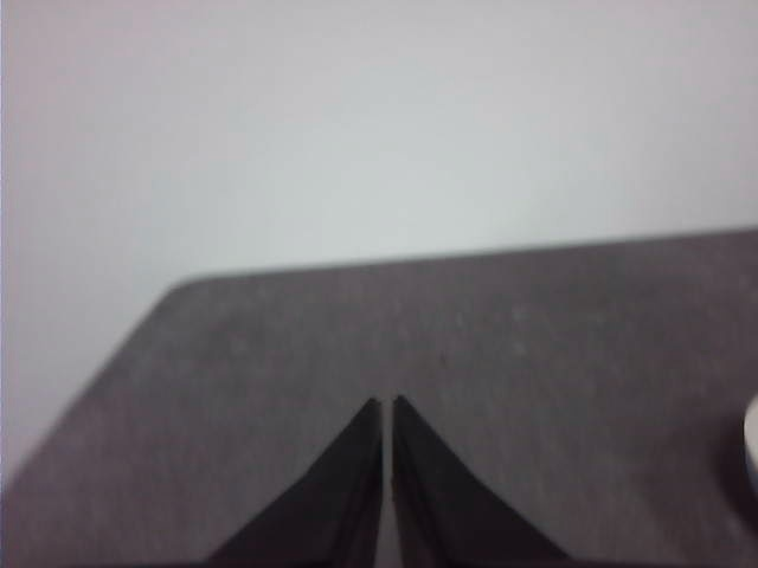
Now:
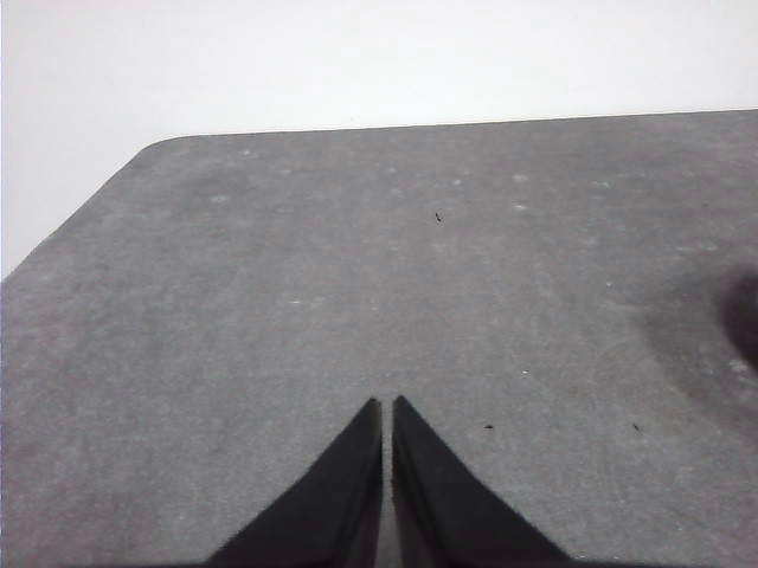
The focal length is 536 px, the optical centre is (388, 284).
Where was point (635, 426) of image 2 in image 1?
out of view
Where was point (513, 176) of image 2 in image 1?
[512, 314]
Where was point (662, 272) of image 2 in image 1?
[658, 421]
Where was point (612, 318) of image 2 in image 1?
[614, 476]
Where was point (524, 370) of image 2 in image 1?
hidden
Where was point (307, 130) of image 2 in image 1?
[318, 266]
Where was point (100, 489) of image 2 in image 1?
out of view
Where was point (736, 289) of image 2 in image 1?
[728, 438]
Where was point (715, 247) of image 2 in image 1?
[707, 390]
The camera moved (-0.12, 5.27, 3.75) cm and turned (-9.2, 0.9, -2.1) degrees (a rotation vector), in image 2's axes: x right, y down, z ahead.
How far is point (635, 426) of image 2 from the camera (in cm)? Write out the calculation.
Match in image 1: out of view, so can't triangulate
Depth ≈ 26.9 cm
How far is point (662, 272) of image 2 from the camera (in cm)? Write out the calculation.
Match in image 1: (658, 421)
Lens distortion: small
Without the rotation = (658, 421) rotated by (9.2, -0.9, 2.1) degrees = (637, 341)
Disparity in y = 341 - 272 = 69 px
Pixels from centre = 341 - 284 = 57 px
Depth = (focal length · move down - pixels from centre · move ahead) / disparity = (536 · 5.27 - 57 · 3.75) / 69 = (2824.72 - 213.75) / 69 = 2610.97 / 69 = 37.8 cm
